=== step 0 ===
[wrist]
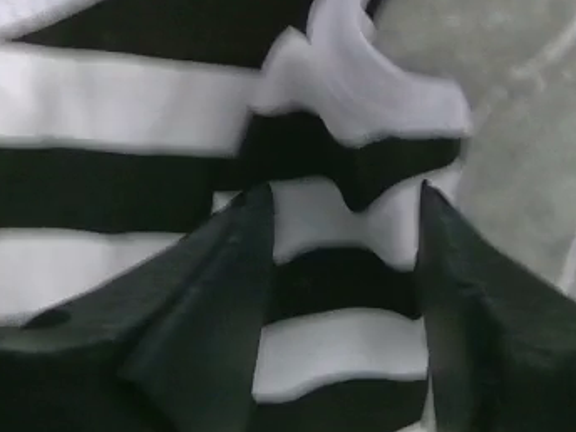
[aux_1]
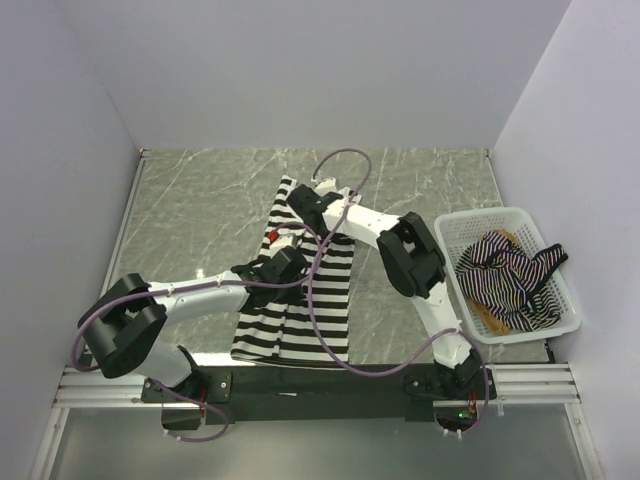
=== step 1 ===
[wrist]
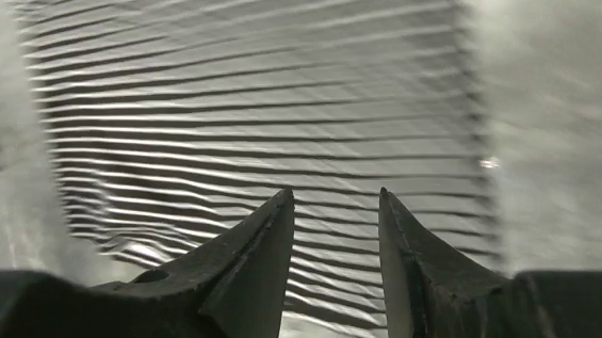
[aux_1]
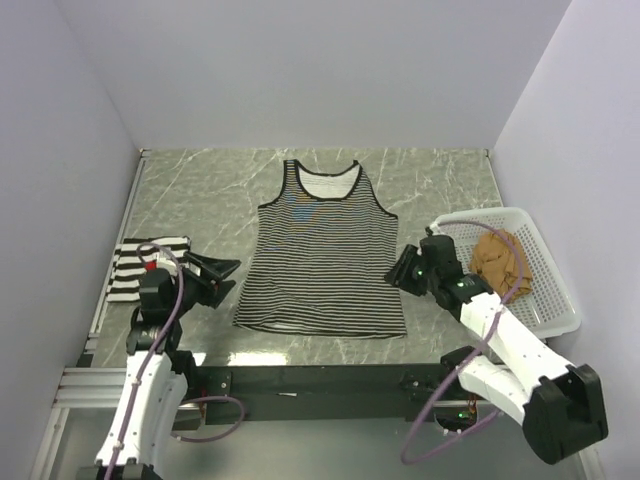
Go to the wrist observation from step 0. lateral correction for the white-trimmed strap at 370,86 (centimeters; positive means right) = +0.6
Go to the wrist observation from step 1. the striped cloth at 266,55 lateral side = left
